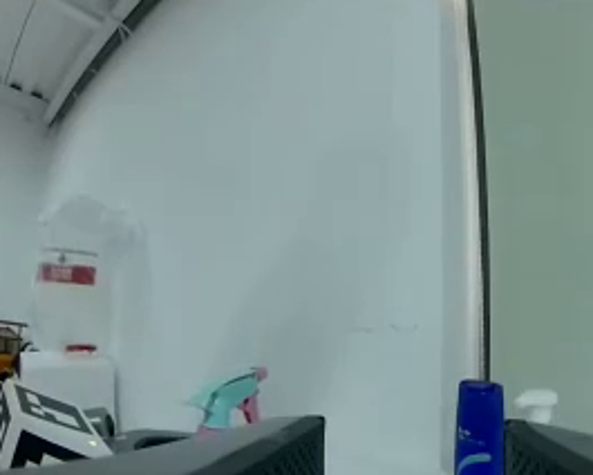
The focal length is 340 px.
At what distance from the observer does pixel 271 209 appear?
0.664 m

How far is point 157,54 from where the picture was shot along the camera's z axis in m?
1.454

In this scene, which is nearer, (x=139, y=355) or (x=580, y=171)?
(x=580, y=171)

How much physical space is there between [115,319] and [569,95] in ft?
4.355

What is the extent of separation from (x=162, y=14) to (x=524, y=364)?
2125mm

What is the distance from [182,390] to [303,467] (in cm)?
78.8

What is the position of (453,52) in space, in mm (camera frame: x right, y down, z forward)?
(258, -342, 527)

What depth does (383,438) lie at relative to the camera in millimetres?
415

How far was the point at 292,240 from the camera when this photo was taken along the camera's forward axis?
610 mm

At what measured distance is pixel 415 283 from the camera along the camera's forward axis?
0.432m

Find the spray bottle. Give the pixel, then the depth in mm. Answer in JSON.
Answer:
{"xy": [229, 397], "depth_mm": 287}

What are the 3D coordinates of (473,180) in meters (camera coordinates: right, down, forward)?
(0.293, -0.104, 0.518)

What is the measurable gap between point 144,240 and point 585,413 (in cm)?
113.6

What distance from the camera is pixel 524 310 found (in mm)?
435

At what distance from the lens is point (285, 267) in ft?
1.994

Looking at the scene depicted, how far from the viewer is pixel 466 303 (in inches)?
17.65

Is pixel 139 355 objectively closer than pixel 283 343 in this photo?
No

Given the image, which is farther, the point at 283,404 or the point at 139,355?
the point at 139,355
